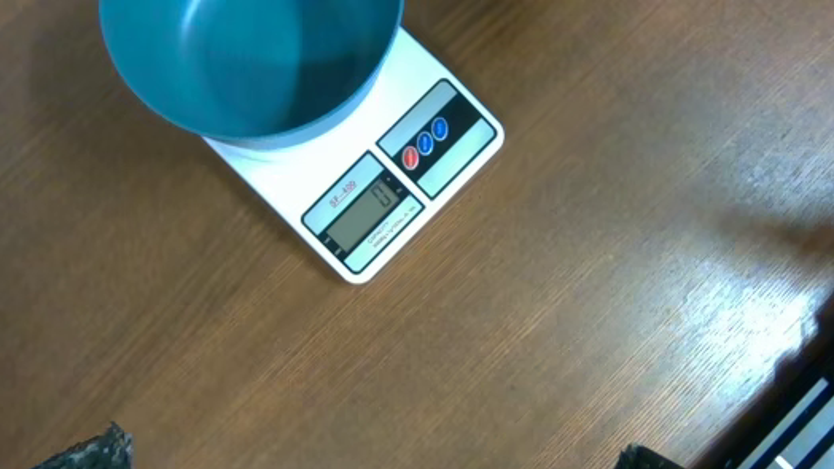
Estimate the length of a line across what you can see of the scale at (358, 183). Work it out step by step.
True size: about 15.3 cm
Opposite edges: (282, 215), (438, 61)
Size in the image = sqrt((438 - 282)^2 + (215 - 61)^2) = 219 px
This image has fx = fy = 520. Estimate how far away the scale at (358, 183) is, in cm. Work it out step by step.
Depth = focal length * true size / size in the image = 520 * 15.3 / 219 = 36.3 cm
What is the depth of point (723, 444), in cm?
35.4
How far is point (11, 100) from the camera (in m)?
0.386
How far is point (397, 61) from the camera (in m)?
0.358
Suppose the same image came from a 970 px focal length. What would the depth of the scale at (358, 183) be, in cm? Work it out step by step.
Depth = focal length * true size / size in the image = 970 * 15.3 / 219 = 67.8 cm
